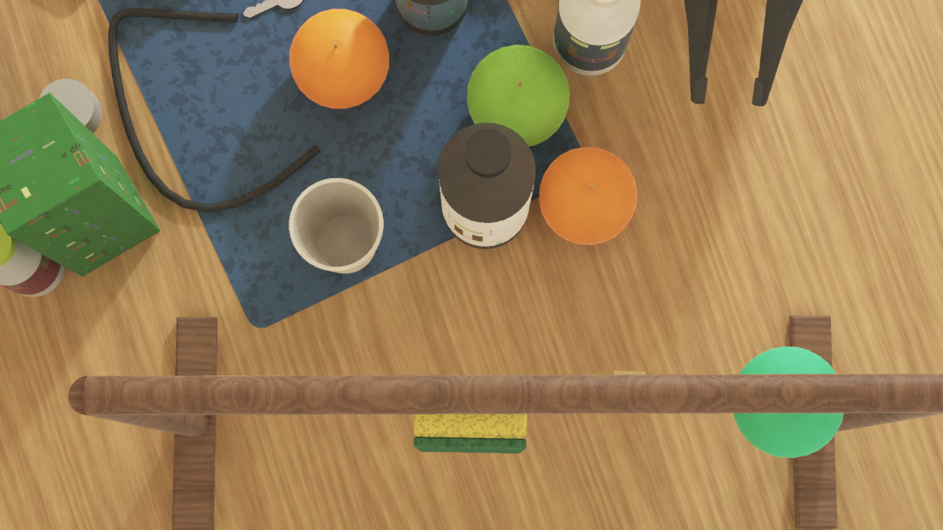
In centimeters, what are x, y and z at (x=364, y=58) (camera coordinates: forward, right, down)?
(124.1, -7.9, -15.3)

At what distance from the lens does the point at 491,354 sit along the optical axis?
1276 millimetres

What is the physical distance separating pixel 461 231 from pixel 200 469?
0.867 ft

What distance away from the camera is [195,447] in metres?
1.25

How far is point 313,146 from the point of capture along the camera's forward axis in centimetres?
129.1

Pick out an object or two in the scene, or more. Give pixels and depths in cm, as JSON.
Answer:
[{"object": "bottle", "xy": [486, 185], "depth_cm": 111.1}]

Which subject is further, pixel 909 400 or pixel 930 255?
pixel 930 255

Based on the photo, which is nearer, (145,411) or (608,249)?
(145,411)

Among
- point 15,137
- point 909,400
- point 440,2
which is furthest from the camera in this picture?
point 440,2

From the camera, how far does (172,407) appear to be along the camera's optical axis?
0.90 metres

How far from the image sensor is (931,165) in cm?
129.6

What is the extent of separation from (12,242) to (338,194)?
0.23 metres

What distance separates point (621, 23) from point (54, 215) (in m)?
0.42

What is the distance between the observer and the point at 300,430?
4.160ft

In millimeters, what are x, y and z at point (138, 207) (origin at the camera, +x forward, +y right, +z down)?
(1226, -244, -42)

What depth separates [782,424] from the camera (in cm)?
97.6

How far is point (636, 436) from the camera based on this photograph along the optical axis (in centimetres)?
126.7

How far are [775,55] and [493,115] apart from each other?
0.22 metres
